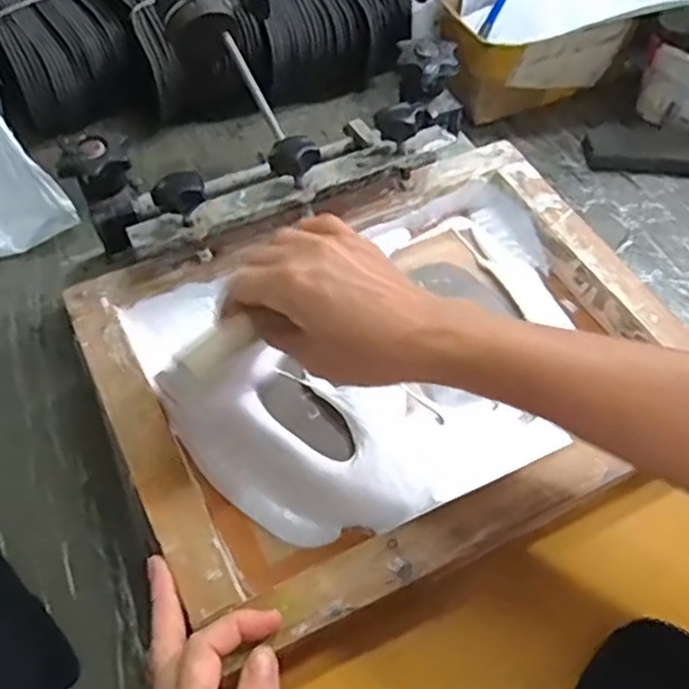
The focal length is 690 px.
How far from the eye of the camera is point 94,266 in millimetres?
537

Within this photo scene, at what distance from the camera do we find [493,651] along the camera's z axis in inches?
14.38

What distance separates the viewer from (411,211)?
0.514 meters

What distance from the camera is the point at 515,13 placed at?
719 millimetres

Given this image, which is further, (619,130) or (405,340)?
(619,130)

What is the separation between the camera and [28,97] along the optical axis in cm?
63.3

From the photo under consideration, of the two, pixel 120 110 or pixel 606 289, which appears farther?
pixel 120 110

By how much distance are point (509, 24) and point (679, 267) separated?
0.327 meters

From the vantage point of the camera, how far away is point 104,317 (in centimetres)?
44.8

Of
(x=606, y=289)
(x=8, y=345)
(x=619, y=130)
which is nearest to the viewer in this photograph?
(x=606, y=289)

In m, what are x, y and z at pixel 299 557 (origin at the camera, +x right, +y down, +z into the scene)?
(-0.026, 0.122, 0.393)

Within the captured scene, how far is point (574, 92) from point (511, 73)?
0.103m

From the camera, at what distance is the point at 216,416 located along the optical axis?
0.421m

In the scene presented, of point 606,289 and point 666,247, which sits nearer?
point 606,289

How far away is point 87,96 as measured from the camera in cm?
66.1

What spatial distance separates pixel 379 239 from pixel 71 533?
30.1cm

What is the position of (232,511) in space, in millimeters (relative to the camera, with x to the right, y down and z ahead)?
(-66, 98, 406)

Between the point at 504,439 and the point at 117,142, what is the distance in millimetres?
317

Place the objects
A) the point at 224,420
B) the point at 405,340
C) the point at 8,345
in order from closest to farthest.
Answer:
1. the point at 405,340
2. the point at 224,420
3. the point at 8,345

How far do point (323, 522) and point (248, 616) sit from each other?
79 mm

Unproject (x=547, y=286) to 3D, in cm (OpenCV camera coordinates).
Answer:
(14.7, -4.2, 50.0)

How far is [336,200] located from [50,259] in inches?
10.20

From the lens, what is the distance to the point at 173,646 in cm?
33.4
